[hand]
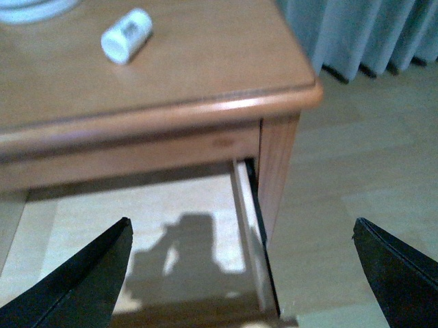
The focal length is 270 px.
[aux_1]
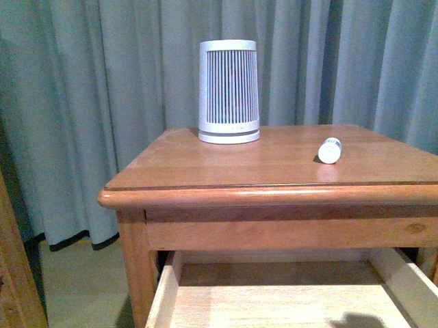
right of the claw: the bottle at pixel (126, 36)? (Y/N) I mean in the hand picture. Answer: N.
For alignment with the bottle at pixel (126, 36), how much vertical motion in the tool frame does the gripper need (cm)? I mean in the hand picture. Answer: Up 4.9cm.
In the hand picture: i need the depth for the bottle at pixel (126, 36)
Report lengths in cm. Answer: 25.9cm.
